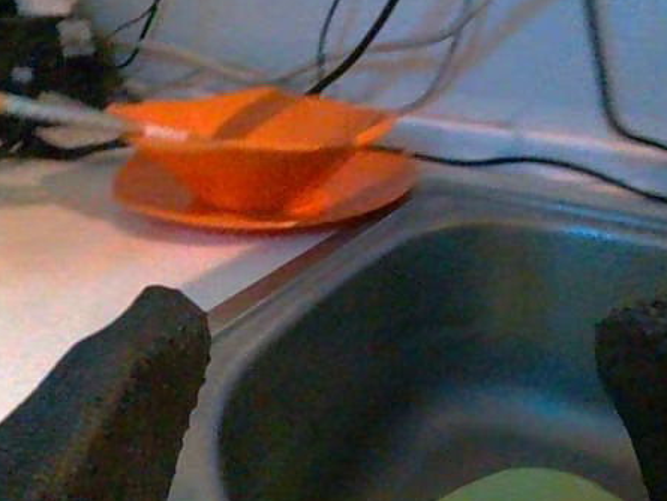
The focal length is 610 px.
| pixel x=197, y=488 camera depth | 18.9 cm |
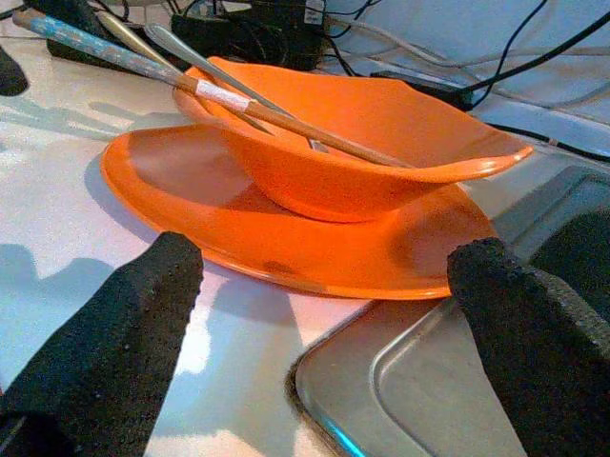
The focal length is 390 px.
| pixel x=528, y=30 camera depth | 43.0 cm |
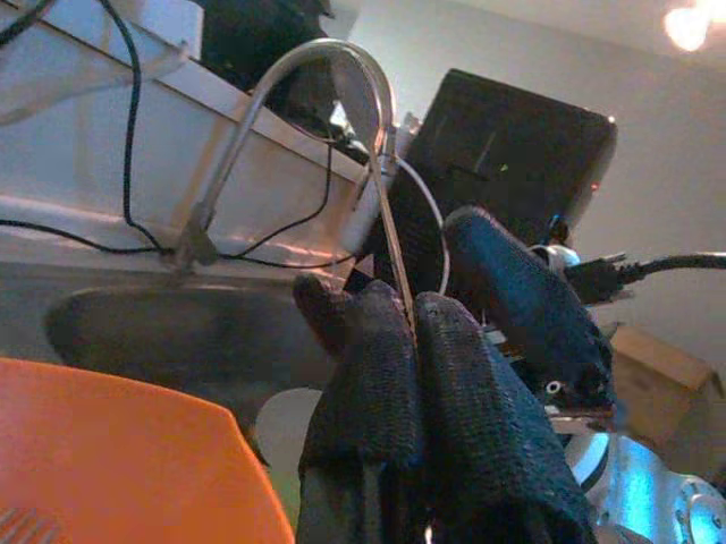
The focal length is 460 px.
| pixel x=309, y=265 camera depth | 87.5 cm |
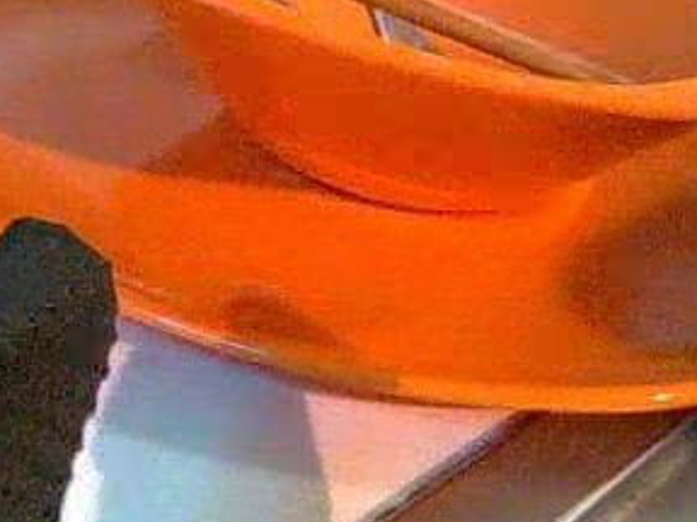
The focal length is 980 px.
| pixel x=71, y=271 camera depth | 9.1 cm |
